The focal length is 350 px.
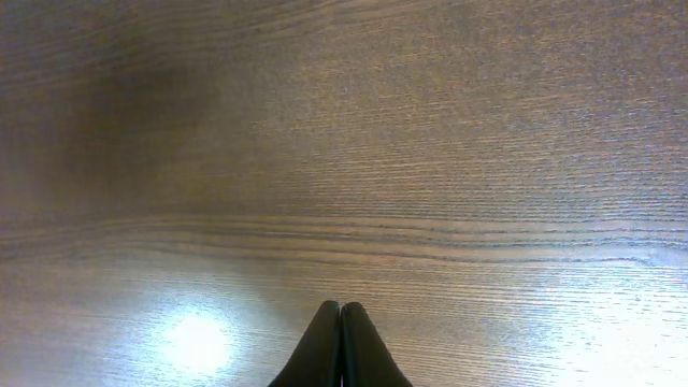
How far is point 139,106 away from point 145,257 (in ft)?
0.457

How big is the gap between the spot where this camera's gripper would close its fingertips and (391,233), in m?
0.162

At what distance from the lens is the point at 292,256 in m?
0.279

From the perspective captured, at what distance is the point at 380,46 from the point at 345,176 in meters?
0.093

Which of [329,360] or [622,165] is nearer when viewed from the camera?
[329,360]

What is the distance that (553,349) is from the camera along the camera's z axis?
0.229 meters

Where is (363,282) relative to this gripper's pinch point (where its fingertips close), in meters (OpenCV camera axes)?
(0.018, 0.033, 0.169)

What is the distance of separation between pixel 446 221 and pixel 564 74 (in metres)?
0.114

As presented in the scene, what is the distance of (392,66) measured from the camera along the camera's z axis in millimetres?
236

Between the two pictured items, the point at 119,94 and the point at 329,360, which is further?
the point at 119,94

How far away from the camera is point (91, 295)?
359 millimetres

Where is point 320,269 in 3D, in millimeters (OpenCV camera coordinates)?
(-16, 60, 273)

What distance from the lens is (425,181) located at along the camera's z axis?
0.240 m

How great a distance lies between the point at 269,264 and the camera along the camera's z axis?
0.943ft

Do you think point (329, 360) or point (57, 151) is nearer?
point (329, 360)

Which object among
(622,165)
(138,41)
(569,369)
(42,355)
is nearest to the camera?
(622,165)

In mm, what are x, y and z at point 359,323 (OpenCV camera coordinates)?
(4, 29, 77)

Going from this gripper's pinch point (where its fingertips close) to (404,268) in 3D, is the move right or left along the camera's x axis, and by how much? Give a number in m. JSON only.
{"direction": "right", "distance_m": 0.046}

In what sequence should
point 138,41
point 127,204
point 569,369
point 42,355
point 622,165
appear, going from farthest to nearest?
point 42,355
point 127,204
point 138,41
point 569,369
point 622,165

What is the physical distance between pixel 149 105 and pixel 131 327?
0.220 m

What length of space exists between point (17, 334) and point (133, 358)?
0.177 metres

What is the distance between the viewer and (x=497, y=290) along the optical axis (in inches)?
9.25

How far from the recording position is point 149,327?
339 millimetres

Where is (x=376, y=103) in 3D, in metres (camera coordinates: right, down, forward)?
(0.025, -0.062, 0.243)

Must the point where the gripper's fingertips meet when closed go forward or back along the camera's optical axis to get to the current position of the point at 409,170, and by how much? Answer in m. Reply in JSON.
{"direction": "forward", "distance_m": 0.147}

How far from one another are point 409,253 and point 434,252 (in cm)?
1.8

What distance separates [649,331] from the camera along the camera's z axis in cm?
21.1
